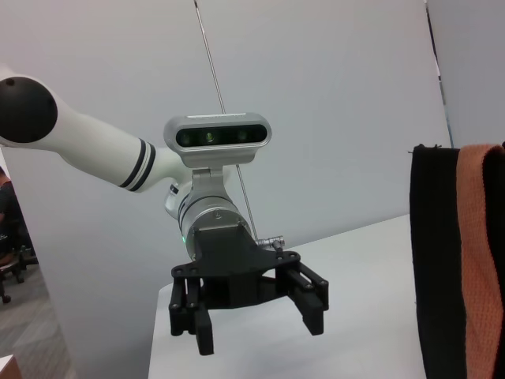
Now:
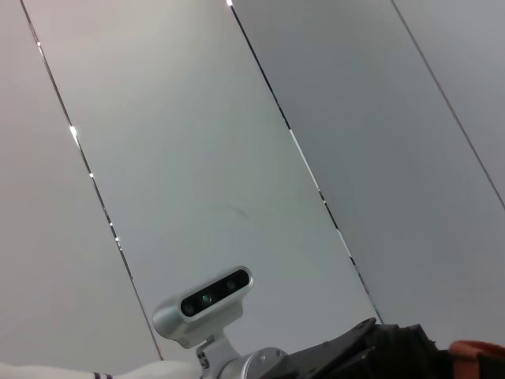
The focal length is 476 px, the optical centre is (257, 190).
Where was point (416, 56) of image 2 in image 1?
out of view
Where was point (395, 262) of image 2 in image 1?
[487, 71]
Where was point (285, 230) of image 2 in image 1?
[372, 20]
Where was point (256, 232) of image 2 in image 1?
[341, 17]
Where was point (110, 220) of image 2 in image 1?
out of view
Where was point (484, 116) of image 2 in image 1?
out of view
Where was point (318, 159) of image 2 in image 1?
out of view
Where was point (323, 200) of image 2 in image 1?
out of view
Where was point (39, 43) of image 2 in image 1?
out of view
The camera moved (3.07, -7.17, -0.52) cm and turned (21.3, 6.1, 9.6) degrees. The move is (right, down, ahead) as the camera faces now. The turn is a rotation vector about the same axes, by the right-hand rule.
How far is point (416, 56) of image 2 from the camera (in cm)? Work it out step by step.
Match in image 1: out of view, so can't triangulate
Depth by eye ≈ 78.0 cm
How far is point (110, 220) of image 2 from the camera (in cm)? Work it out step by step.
Match in image 1: out of view, so can't triangulate
Depth by eye ≈ 90.6 cm
